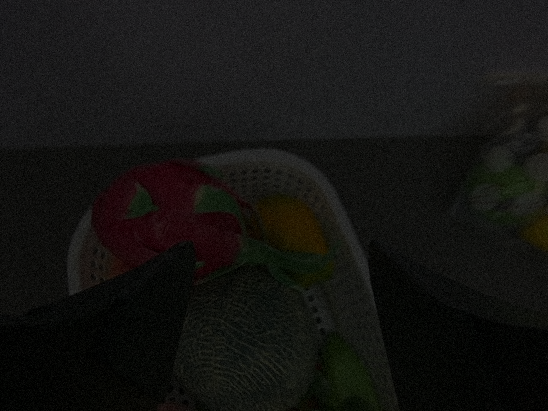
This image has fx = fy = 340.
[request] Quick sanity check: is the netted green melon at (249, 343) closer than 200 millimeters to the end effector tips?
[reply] Yes.
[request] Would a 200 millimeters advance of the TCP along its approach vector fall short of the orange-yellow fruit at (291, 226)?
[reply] No.
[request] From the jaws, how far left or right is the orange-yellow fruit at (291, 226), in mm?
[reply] 10 millimeters right.
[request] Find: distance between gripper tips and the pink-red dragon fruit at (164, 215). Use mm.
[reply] 109 millimeters.
